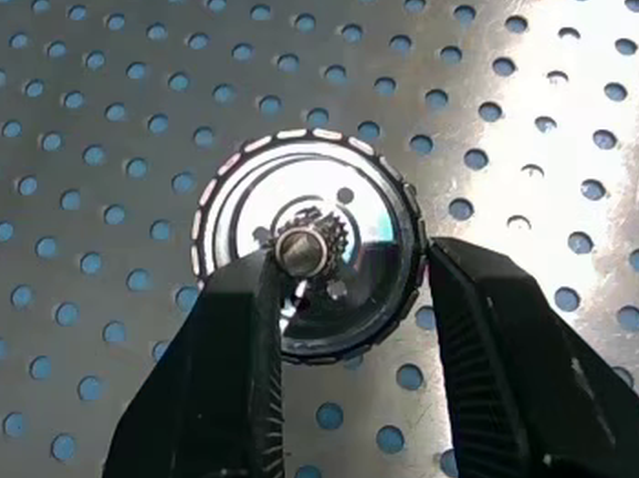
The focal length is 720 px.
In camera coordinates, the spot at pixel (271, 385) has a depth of 8.0 cm.
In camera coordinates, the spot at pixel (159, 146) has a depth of 21.1 cm.
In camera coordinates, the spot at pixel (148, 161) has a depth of 21.0 cm.
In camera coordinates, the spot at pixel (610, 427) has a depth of 6.7 cm.
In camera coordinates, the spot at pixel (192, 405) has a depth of 7.1 cm.
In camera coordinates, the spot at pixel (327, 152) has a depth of 11.9 cm.
